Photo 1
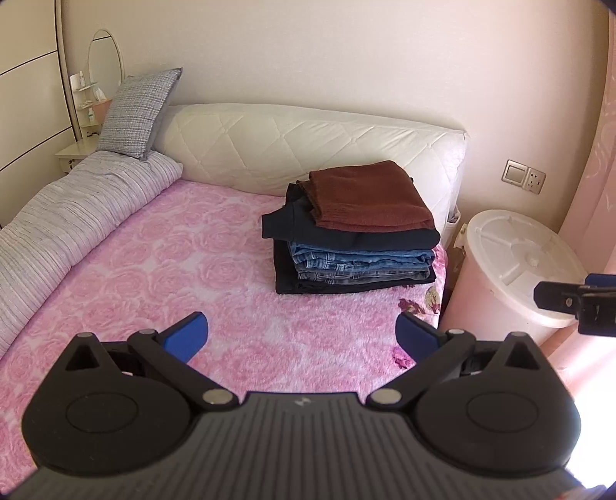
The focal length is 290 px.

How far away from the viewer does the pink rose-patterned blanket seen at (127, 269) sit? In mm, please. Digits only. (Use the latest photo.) 756
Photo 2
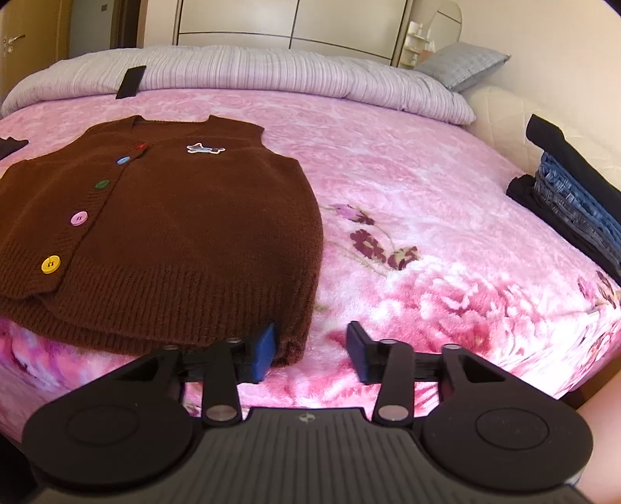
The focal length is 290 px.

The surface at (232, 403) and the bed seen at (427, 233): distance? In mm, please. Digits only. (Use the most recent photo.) 293
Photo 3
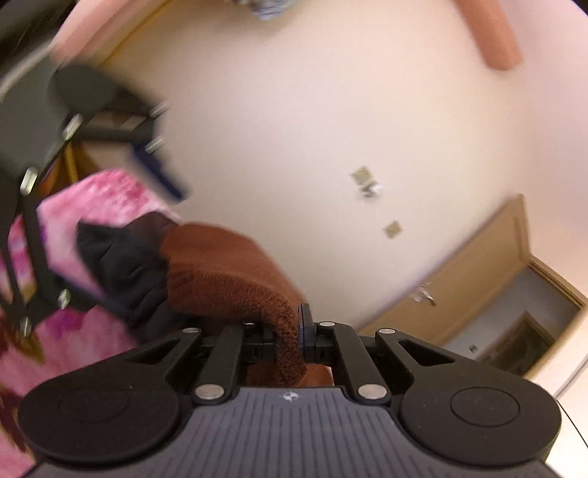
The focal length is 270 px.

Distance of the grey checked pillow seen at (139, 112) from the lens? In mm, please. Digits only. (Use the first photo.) 961
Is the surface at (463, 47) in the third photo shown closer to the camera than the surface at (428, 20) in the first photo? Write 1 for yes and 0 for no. 0
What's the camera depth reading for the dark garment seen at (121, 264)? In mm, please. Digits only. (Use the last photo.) 229
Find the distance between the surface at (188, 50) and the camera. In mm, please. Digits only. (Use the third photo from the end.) 992
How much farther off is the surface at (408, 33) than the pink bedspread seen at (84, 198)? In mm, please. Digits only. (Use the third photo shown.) 758
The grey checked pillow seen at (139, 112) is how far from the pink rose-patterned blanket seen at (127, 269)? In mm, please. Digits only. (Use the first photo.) 682
